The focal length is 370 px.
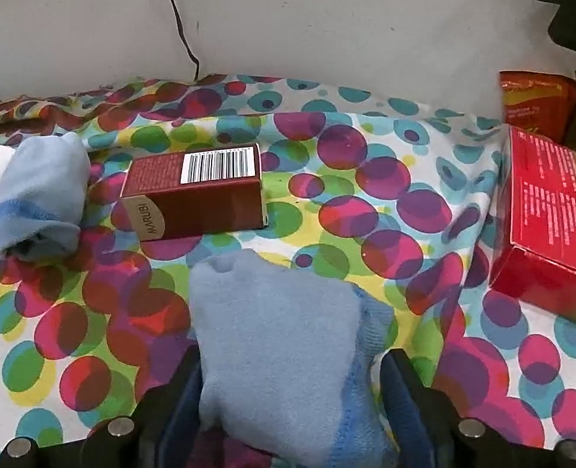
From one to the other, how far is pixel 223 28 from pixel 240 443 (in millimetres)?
269

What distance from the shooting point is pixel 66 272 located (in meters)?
0.152

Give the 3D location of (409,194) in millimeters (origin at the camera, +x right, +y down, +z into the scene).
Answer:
(63, -21, 183)

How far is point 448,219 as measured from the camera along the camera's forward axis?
17.2 cm

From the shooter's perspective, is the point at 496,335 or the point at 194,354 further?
the point at 496,335

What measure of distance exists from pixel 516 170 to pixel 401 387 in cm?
12.9

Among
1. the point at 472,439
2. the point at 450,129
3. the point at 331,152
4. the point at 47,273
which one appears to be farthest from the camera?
the point at 450,129

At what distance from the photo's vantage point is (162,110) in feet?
0.818

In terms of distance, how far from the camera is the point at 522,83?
22.2cm

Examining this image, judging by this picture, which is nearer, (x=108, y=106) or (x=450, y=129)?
(x=450, y=129)

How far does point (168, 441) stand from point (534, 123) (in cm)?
31.3

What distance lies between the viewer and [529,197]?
14.2cm

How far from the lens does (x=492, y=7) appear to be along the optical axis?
193mm

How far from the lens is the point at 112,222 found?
173 millimetres

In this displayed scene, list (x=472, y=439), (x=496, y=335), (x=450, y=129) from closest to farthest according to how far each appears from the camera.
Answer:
(x=472, y=439), (x=496, y=335), (x=450, y=129)

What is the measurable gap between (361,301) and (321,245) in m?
0.054

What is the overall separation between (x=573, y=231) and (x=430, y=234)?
7.0 cm

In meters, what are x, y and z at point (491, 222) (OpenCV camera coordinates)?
(0.104, -0.007, 0.167)

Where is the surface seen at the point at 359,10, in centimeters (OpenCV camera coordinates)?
(4.9, -15.9, 22.1)

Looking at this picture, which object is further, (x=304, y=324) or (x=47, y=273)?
(x=47, y=273)

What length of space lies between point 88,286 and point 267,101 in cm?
17.0

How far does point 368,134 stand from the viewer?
0.655 ft

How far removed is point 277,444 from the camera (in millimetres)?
84
